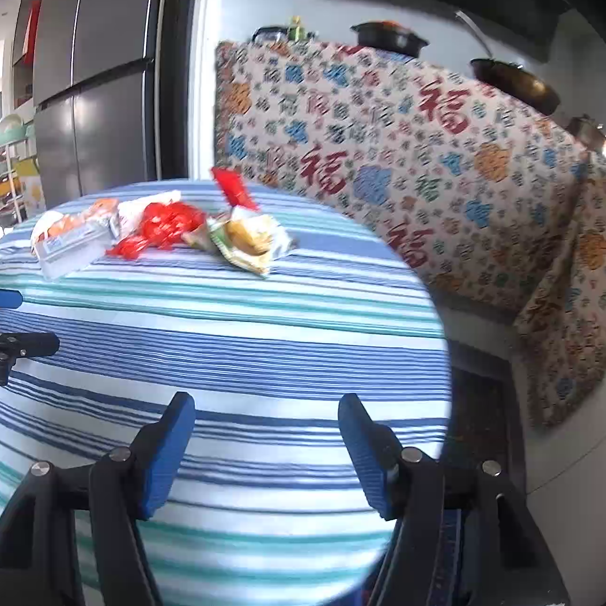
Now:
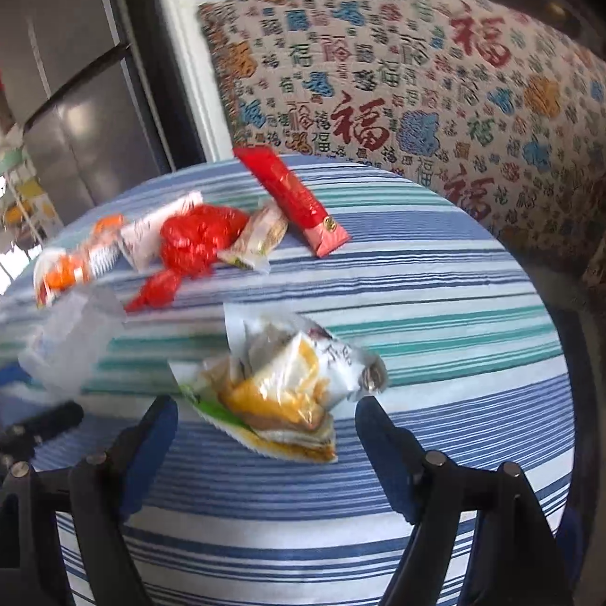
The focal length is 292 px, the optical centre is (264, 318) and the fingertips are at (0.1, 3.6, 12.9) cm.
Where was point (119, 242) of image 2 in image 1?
[111, 217]
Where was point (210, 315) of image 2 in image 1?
[165, 271]
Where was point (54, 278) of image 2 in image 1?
[55, 230]
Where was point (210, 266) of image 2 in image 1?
[172, 244]
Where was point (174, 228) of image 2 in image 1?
[153, 209]
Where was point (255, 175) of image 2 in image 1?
[222, 189]
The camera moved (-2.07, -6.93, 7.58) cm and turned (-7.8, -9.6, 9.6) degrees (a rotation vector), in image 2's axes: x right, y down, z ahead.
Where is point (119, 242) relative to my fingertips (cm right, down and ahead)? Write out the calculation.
Match in image 1: (111, 217)
Lens distortion: too large to triangulate
Depth ≈ 23.2 cm
Right of the camera ≈ -13.0 cm
Down from the camera ≈ -6.8 cm
From the fingertips = (right, down, depth) - fingertips = (-13.0, -6.8, 23.2) - (0.1, 3.6, 12.9) = (-13.1, -10.4, 10.3) cm
Between the fingers? no
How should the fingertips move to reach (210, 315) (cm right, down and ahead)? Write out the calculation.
Match in image 1: (165, 271)
Lens distortion: small
With the camera's turn undone = (165, 271) rotated by (7.8, 9.6, -9.6) degrees = (205, 245)
Disparity in y = 245 - 315 = -70 px
Pixels from centre = 245 - 318 = -73 px
Depth = (focal length · move down - pixels from centre · move ahead) / disparity = (292 · (-6.93) - (-73) · 7.58) / (-70) = (-2023.56 - (-553.34)) / (-70) = -1470.22 / (-70) = 21.0 cm
Right of the camera = (x - centre x) · depth / focal length = (210 - 264) · 21.0 / 292 = -3.9 cm
Down from the camera = (y - centre y) · depth / focal length = (315 - 318) · 21.0 / 292 = -0.2 cm
From the fingertips = (right, down, depth) - fingertips = (-3.9, -0.2, 21.0) - (0.1, 3.6, 12.9) = (-4.0, -3.8, 8.1) cm
Between the fingers? no
